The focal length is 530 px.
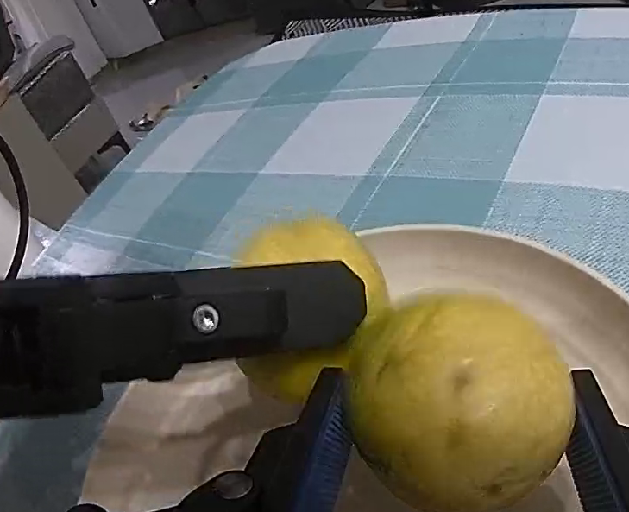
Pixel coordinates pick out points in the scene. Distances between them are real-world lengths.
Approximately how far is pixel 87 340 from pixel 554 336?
0.417 feet

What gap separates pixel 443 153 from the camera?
25.0cm

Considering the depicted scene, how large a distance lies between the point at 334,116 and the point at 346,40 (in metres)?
0.131

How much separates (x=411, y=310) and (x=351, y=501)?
0.076m

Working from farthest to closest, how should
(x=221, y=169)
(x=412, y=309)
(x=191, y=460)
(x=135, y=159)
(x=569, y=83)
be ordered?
(x=135, y=159) > (x=221, y=169) > (x=569, y=83) > (x=191, y=460) > (x=412, y=309)

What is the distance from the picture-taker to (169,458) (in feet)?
0.603

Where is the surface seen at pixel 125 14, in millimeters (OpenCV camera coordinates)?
(-1153, -1328, 2674)

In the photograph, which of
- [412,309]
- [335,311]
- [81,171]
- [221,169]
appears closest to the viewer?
[412,309]

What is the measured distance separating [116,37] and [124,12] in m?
0.245

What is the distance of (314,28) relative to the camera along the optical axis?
5.858 feet

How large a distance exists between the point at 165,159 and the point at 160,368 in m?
0.328

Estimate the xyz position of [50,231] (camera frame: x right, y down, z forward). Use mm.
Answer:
(-354, -30, 639)

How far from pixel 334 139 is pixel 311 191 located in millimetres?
46

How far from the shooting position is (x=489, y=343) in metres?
0.089

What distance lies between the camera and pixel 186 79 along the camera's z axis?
6.974 feet

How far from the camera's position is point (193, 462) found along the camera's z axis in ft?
0.594

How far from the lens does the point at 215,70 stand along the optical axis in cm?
204.8

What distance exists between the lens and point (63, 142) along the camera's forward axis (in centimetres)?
147.8

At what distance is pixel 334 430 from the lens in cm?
10.2

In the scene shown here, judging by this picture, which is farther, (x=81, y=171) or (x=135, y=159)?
(x=81, y=171)

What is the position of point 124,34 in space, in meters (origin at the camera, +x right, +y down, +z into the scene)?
(-1.193, -1.266, 2.813)

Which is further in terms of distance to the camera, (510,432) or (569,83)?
(569,83)

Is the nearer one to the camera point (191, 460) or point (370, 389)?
point (370, 389)
